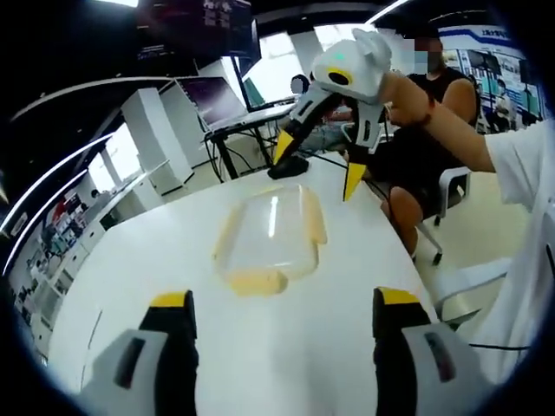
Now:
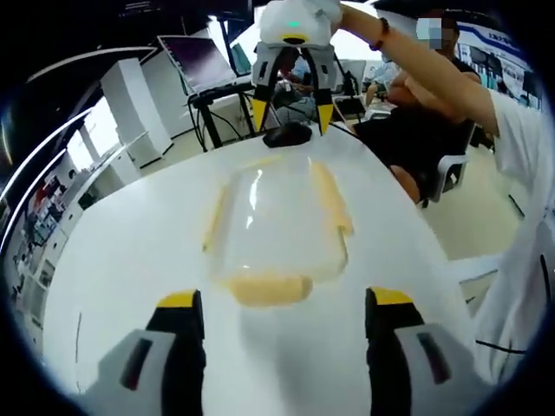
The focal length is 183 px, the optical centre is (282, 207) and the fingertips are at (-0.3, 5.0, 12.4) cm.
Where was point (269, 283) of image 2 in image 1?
[256, 281]
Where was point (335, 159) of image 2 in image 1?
[324, 186]
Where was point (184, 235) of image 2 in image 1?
[199, 248]
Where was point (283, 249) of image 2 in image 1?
[271, 256]
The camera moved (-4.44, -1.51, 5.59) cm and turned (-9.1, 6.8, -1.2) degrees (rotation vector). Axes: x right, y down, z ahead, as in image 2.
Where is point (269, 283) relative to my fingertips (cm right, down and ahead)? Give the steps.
Same point in image 1: (256, 281)
Lens distortion: small
Corrected for the turn = (256, 281) rotated by (9.1, -6.8, 1.2) degrees = (234, 250)
Disparity in x = 234 - 269 = -35 px
Pixels from centre = 234 - 282 = -48 px
Depth = (focal length × move right - pixels from centre × move ahead) / disparity = (183 × (-4.44) - (-48) × 5.59) / (-35) = (-812.52 - (-268.32)) / (-35) = -544.2 / (-35) = 15.5 cm
Right of the camera ≈ -1.2 cm
Down from the camera ≈ 7.0 cm
Offset = (right, down, depth) - fingertips = (-1.2, 7.0, 15.5) - (-0.3, 5.0, 12.4) = (-0.9, 2.0, 3.1) cm
Between the fingers? no
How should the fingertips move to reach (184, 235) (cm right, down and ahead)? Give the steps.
Same point in image 1: (199, 248)
Lens distortion: too large to triangulate
Depth ≈ 22.7 cm
Right of the camera ≈ -13.6 cm
Down from the camera ≈ 3.9 cm
Offset = (right, down, depth) - fingertips = (-13.6, 3.9, 22.7) - (-0.3, 5.0, 12.4) = (-13.3, -1.1, 10.3) cm
Between the fingers? no
